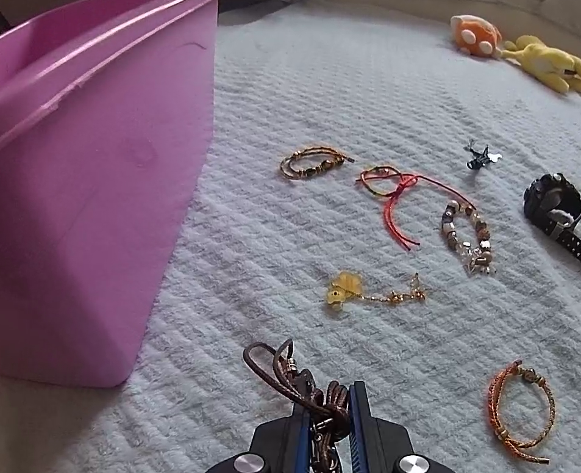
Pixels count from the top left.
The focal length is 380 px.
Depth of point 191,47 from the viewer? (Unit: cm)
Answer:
Roughly 24.0 cm
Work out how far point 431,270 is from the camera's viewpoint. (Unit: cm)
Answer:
Roughly 26.8 cm
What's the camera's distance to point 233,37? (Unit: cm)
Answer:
Roughly 72.5 cm
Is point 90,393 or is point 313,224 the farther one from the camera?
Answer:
Point 313,224
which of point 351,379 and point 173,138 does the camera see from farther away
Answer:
Point 173,138
